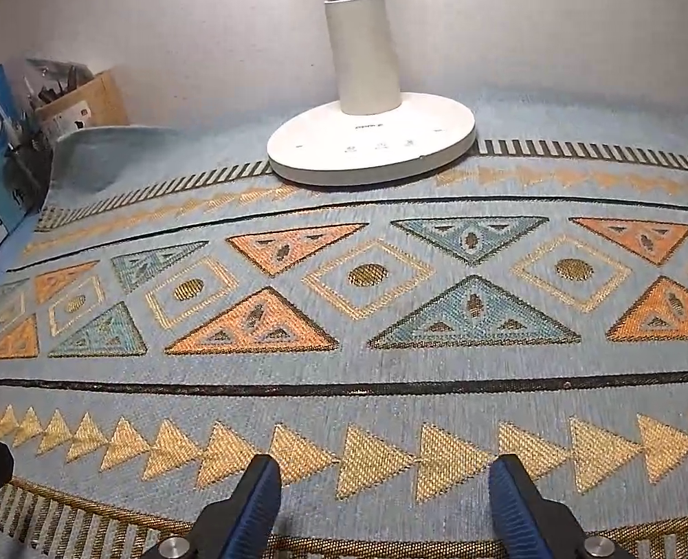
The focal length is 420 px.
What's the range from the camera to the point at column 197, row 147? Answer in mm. I'd estimate 393 millimetres.
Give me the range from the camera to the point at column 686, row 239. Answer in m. Around 0.181 metres.
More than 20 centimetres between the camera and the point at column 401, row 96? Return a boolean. true
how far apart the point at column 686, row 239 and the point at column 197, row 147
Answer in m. Roughly 0.409 metres.
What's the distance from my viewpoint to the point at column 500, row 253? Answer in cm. The depth is 19.3 centimetres.
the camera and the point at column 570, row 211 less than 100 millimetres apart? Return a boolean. false
